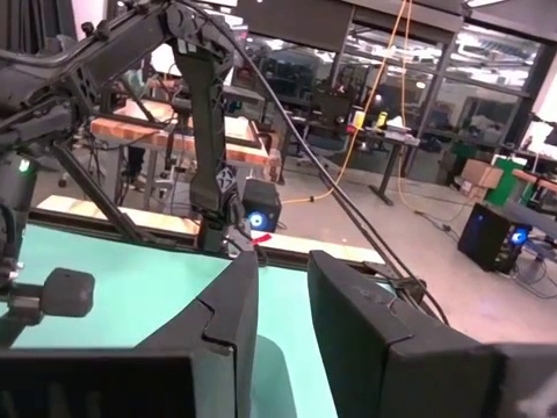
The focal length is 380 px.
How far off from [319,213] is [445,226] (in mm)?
1330

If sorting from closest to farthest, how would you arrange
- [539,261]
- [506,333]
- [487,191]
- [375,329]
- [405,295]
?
1. [375,329]
2. [405,295]
3. [506,333]
4. [539,261]
5. [487,191]

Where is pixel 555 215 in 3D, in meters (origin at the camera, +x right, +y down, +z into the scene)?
(2.262, 0.052, 3.209)

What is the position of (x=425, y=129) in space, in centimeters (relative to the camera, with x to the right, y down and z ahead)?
(184.0, -100.3, 485.4)

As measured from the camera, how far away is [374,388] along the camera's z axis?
6.9 cm

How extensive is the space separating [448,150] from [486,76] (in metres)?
0.96

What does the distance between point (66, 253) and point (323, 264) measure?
599 millimetres

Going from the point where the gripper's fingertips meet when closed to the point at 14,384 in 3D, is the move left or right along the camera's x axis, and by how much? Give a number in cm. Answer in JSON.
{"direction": "left", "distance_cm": 2.8}

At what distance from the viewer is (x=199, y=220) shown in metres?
0.78

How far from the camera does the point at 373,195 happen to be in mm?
4338

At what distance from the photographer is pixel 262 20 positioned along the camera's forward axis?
387.9cm

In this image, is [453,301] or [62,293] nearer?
[62,293]

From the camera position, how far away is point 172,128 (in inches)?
64.34

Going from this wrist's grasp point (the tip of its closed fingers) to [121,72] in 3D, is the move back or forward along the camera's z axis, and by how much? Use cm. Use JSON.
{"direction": "forward", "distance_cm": 25.9}

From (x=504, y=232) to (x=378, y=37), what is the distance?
8.391 feet

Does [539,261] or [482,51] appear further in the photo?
[482,51]

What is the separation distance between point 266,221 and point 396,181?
318.1 centimetres

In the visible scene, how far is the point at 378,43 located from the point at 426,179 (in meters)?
1.87

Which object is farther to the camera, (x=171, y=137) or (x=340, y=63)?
(x=340, y=63)

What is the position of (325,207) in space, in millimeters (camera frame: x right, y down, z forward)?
(436, -18, 3600)

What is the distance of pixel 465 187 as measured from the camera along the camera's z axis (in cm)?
496.3

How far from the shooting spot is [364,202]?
403.8cm

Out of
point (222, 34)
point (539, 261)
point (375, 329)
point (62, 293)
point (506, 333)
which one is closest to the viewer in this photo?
point (375, 329)

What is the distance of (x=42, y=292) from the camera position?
29.9cm

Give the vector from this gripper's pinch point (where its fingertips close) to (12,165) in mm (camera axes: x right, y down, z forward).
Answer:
(-219, -53, 180)

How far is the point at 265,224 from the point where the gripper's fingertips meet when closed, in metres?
1.99

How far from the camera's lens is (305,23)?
3.91 m
